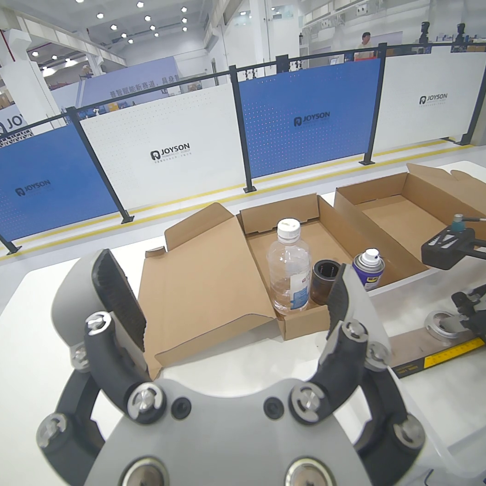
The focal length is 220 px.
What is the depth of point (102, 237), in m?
2.29
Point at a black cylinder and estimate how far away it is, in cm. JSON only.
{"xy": [325, 272], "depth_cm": 38.5}
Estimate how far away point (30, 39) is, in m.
2.48
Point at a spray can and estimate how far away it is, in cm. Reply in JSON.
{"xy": [370, 265], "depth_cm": 32.2}
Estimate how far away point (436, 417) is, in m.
0.25
